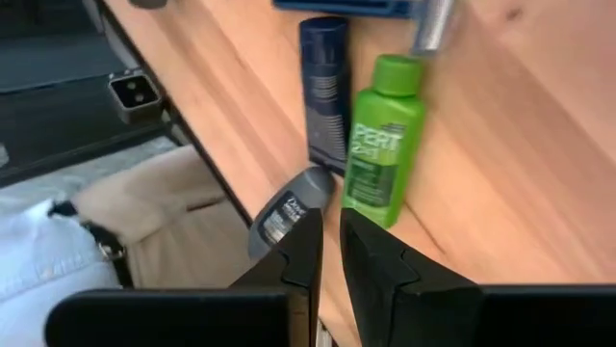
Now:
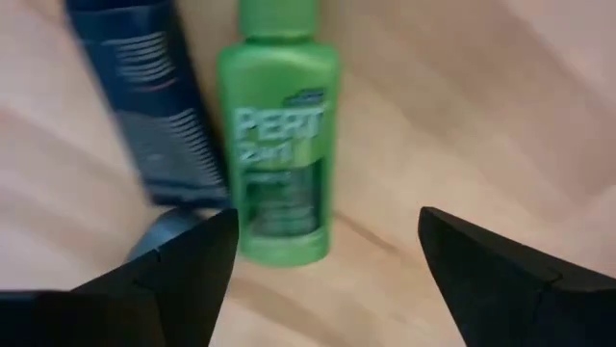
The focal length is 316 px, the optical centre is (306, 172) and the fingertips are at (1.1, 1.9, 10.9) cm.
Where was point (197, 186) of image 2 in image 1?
[332, 157]
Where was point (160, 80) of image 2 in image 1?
[330, 97]
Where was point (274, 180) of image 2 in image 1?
[365, 167]
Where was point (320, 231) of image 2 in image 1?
[388, 209]
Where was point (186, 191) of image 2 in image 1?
[326, 158]
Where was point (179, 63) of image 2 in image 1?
[343, 89]
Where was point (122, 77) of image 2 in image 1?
[312, 93]
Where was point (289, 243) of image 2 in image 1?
[367, 208]
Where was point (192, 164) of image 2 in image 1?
[333, 144]
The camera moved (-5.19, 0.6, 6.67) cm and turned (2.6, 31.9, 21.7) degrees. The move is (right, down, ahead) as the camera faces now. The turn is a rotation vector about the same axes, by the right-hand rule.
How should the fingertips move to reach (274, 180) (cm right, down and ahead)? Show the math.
Same point in image 1: (365, 167)
Lens distortion: small
Without the rotation = (365, 167) rotated by (-2.6, -31.9, -21.7) degrees = (184, 194)
Parallax in x = 184 - 274 = -90 px
Pixels from centre = 184 - 306 = -122 px
Depth = (focal length · move right - pixels from centre · move ahead) / parallax = (316 · (-5.19) - (-122) · 6.67) / (-90) = (-1640.04 - (-813.74)) / (-90) = -826.3 / (-90) = 9.2 cm
Right of the camera = (x - centre x) · depth / focal length = (274 - 306) · 9.2 / 316 = -0.9 cm
Down from the camera = (y - centre y) · depth / focal length = (180 - 172) · 9.2 / 316 = 0.2 cm
Offset = (right, down, depth) - fingertips = (-0.9, 0.2, 9.2) - (1.1, 1.9, 10.9) = (-2.0, -1.7, -1.7) cm
Between the fingers? no
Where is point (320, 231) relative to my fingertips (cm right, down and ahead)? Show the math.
Same point in image 1: (388, 209)
Lens distortion: small
Without the rotation = (388, 209) rotated by (-2.6, -31.9, -21.7) degrees = (223, 224)
Parallax in x = 223 - 320 = -97 px
Pixels from centre = 223 - 306 = -83 px
Depth = (focal length · move right - pixels from centre · move ahead) / parallax = (316 · (-5.19) - (-83) · 6.67) / (-97) = (-1640.04 - (-553.61)) / (-97) = -1086.43 / (-97) = 11.2 cm
Right of the camera = (x - centre x) · depth / focal length = (320 - 306) · 11.2 / 316 = 0.5 cm
Down from the camera = (y - centre y) · depth / focal length = (231 - 172) · 11.2 / 316 = 2.1 cm
Offset = (right, down, depth) - fingertips = (0.5, 2.1, 11.2) - (1.1, 1.9, 10.9) = (-0.6, 0.2, 0.3) cm
Between the fingers? yes
